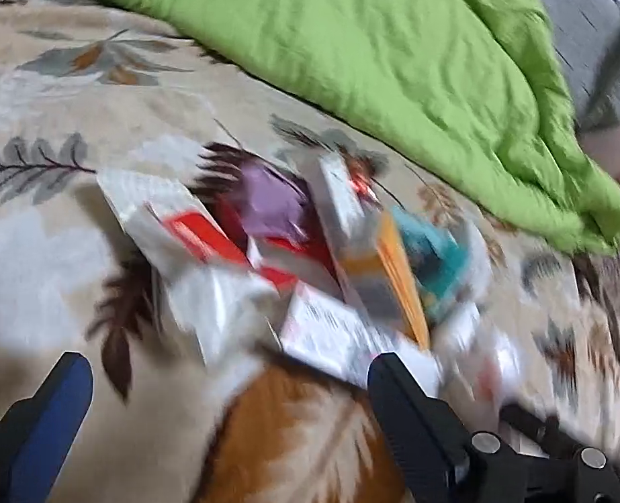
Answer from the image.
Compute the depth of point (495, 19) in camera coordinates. Roughly 61.7 cm.
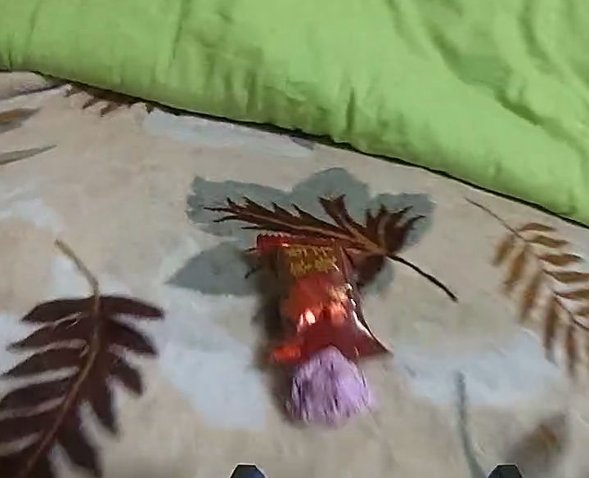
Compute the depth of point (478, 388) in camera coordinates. Roughly 22.1 cm.
